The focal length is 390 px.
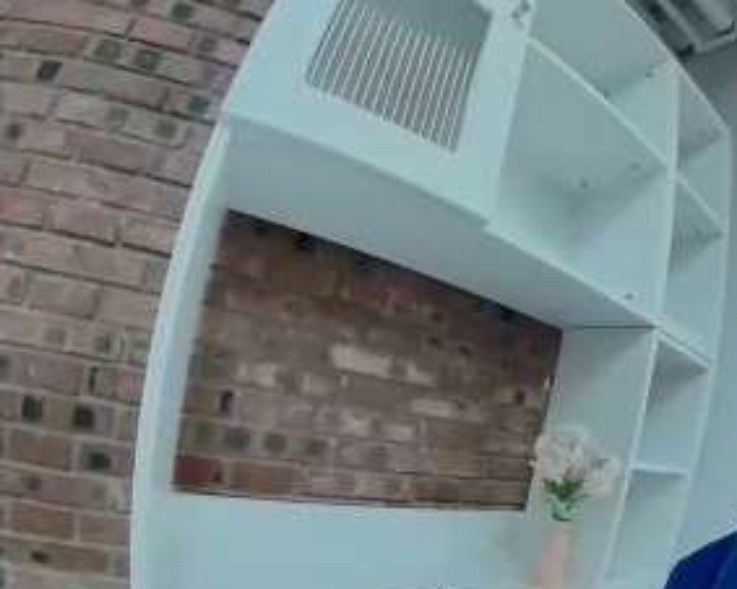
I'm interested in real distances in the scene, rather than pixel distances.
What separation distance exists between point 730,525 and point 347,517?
94.1 cm

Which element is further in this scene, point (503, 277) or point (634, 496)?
point (634, 496)

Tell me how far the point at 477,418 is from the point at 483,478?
0.474ft

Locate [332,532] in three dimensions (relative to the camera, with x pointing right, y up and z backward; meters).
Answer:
(-0.074, -0.388, -0.578)

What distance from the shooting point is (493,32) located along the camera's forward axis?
49.0 cm

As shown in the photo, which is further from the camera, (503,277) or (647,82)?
(647,82)

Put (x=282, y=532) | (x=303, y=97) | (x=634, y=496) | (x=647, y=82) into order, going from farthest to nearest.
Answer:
(x=647, y=82)
(x=634, y=496)
(x=282, y=532)
(x=303, y=97)

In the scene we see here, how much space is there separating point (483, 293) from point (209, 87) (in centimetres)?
60.9

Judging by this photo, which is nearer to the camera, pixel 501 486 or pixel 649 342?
pixel 649 342

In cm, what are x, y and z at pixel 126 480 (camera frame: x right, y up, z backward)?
(-40.4, -27.4, -55.7)

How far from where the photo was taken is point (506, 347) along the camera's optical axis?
0.84m

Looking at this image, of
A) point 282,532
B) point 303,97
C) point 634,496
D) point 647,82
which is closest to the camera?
point 303,97

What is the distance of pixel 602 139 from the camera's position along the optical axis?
66.0cm

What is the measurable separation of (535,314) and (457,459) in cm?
35.2

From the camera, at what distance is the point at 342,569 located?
513 mm

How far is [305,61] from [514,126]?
46.8cm

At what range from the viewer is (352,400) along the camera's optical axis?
705mm

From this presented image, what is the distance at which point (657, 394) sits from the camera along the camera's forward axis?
74.7 centimetres

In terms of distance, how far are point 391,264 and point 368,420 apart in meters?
0.30

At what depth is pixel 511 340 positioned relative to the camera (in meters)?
0.84

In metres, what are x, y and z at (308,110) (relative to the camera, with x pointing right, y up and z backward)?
(-0.061, 0.180, -0.392)

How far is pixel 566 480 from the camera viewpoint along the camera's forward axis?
480mm

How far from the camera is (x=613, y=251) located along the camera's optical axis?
2.328ft
